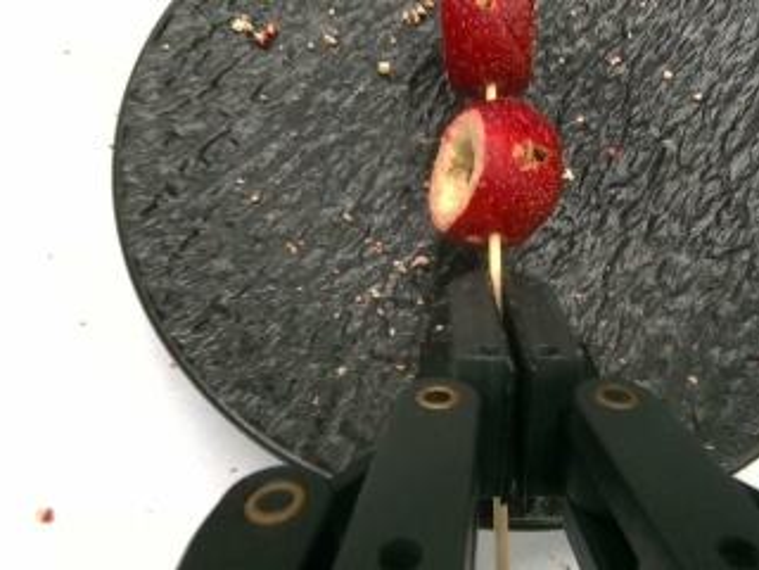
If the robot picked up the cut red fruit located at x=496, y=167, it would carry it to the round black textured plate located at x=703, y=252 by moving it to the right in the frame.
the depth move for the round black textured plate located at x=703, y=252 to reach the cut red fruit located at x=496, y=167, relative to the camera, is closer
